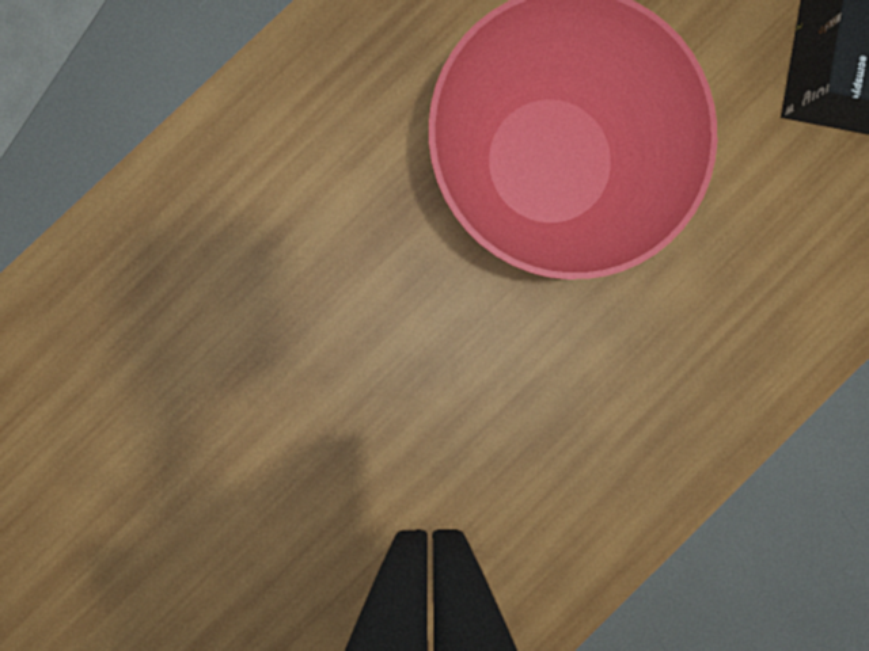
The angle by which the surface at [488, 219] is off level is 53°.
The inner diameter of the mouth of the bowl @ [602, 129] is 10 cm.
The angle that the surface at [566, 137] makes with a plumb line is 90°.
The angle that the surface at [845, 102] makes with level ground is 89°.
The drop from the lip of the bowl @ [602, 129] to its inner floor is 3 cm.
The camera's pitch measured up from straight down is 3°.
